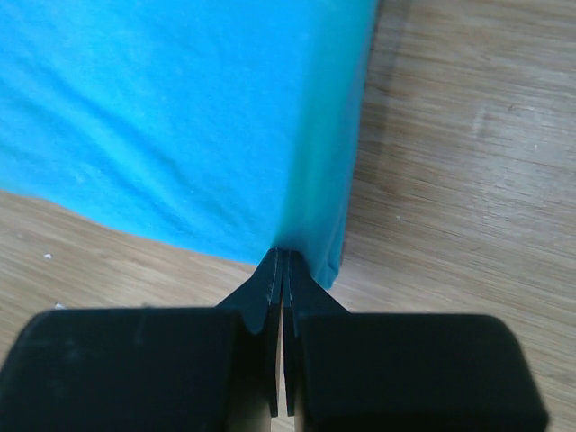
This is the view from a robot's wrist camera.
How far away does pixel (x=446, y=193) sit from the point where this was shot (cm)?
12.3 cm.
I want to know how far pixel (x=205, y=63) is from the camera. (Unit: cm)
12.1 cm.
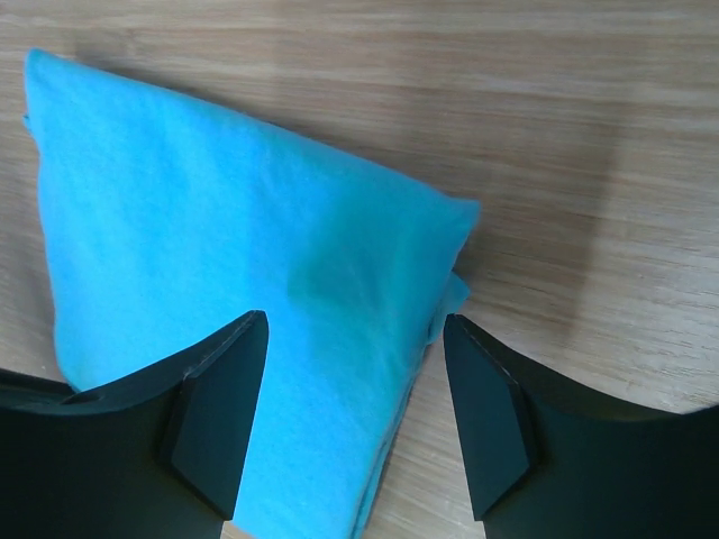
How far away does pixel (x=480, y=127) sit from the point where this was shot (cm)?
14.3 cm.
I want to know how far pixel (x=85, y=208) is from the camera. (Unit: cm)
22.4 cm.
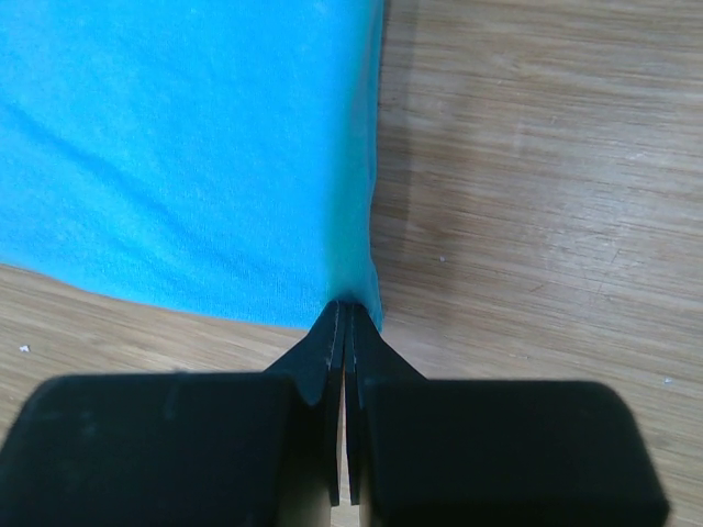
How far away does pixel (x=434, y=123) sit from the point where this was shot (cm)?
12.3 cm.
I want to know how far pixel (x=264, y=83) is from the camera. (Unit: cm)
12.2 cm.
